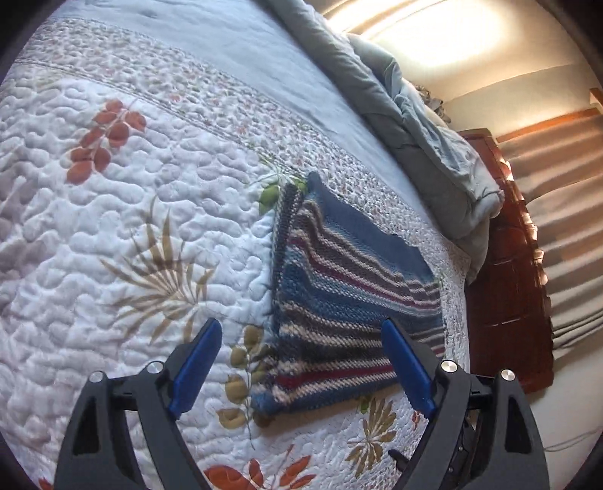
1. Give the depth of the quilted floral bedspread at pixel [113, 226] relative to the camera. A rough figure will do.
About 125mm
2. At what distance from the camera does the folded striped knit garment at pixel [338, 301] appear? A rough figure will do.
About 232mm
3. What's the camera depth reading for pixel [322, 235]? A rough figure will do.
About 251mm
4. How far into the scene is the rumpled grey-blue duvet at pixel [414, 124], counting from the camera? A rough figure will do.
About 610mm
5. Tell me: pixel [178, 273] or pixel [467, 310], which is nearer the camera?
Pixel [178, 273]
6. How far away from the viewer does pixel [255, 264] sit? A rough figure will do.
About 212mm
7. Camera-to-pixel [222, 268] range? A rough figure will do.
About 185mm
